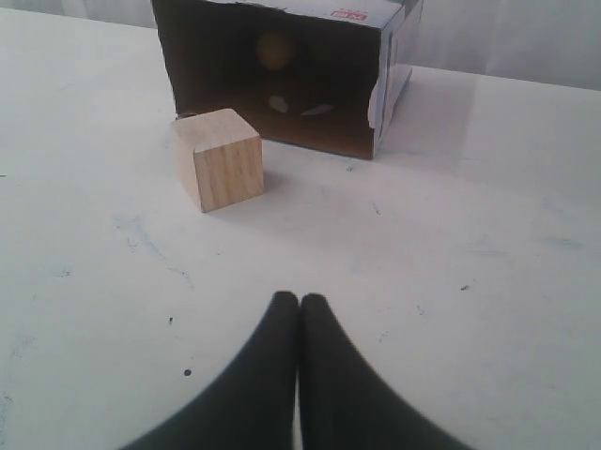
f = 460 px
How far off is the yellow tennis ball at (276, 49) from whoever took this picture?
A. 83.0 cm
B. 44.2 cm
B.
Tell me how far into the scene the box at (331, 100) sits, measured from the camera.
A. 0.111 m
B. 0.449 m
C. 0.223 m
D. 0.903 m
B.
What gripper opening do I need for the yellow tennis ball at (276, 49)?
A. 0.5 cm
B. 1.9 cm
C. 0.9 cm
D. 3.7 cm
D.
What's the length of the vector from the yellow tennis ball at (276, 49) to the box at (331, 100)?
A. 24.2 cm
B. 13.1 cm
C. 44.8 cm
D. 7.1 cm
D.
